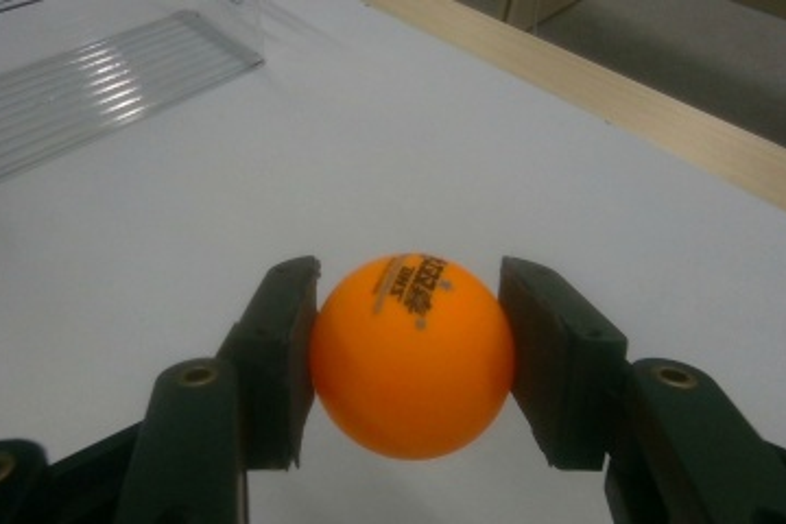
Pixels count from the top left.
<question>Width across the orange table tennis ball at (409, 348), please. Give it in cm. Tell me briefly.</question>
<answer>Width-wise, the orange table tennis ball at (409, 348) comes in at 3.3 cm.</answer>
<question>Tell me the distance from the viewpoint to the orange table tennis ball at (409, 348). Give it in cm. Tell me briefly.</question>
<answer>From the lens, the orange table tennis ball at (409, 348) is about 6.9 cm away.</answer>
